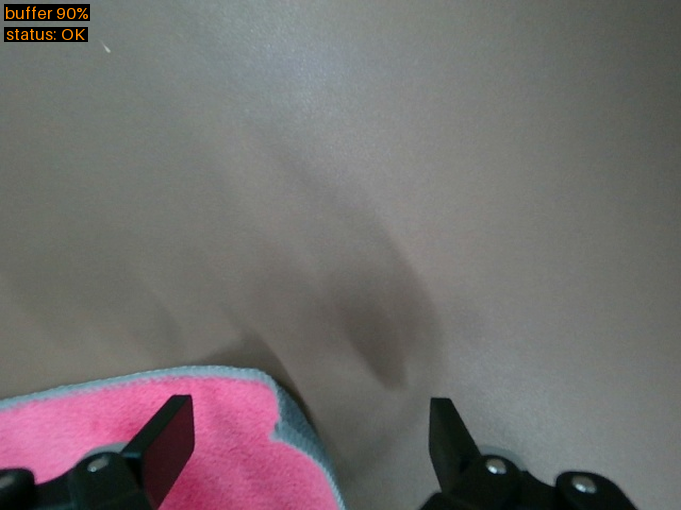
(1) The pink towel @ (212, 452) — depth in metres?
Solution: 0.167 meters
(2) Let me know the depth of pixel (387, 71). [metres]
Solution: 0.158 meters
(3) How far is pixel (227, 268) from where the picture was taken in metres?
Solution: 0.164 meters
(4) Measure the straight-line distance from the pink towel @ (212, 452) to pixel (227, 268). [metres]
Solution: 0.076 meters
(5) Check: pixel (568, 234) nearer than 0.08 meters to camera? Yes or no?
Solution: no
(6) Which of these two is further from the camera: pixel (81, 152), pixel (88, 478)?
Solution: pixel (81, 152)
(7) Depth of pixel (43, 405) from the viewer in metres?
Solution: 0.168 meters
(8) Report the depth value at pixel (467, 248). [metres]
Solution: 0.162 meters
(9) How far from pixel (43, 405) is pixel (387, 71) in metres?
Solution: 0.194 meters
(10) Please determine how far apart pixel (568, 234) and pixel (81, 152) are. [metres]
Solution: 0.195 meters
